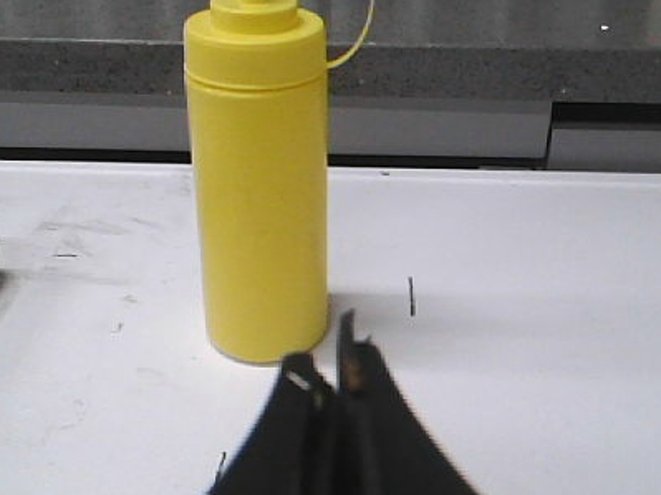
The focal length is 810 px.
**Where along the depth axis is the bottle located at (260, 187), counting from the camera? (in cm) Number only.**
35.4

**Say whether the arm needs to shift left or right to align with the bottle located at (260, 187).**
left

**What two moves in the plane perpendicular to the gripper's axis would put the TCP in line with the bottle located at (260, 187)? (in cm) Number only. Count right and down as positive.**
[-3.0, 5.3]

